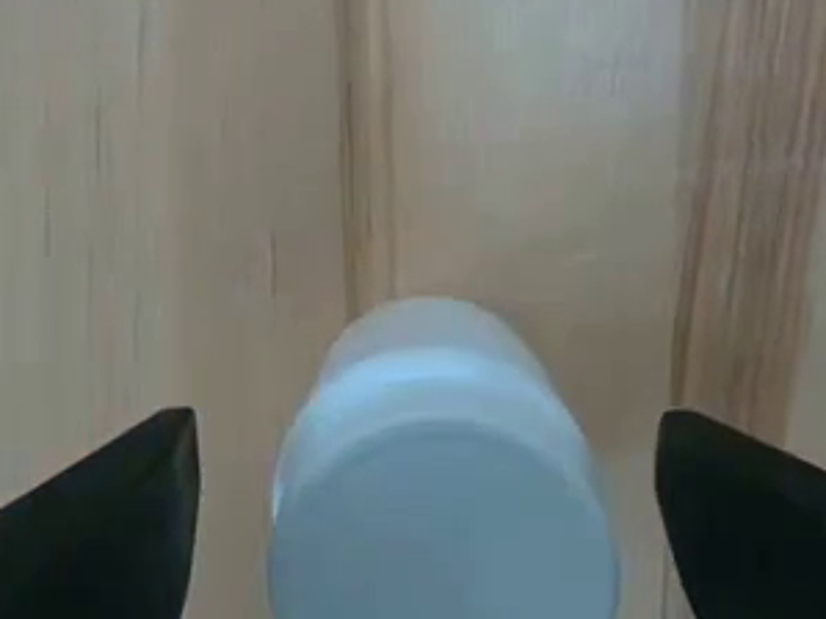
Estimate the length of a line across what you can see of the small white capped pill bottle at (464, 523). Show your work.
True span ≈ 3.4 cm
Edge pixels: (270, 514), (610, 530)
Span in the image = √((610 - 270)² + (530 - 514)²) = 340 px
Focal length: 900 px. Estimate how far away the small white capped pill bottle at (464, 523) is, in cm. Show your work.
Depth = focal length × true span / span in the image = 900 × 3.4 / 340 = 9.0 cm
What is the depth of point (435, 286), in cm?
15.8
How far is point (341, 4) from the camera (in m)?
0.152
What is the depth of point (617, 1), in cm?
15.0
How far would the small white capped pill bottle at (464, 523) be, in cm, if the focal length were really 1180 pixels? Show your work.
Depth = focal length × true span / span in the image = 1180 × 3.4 / 340 = 11.8 cm
